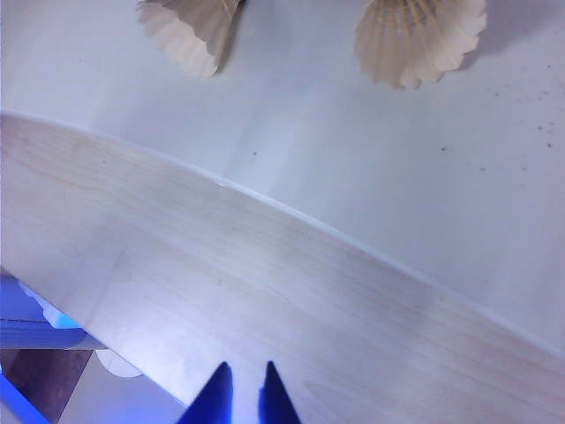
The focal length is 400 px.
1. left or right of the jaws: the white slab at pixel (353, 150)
Right.
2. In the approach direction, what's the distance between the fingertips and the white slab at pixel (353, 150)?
14.8 centimetres.
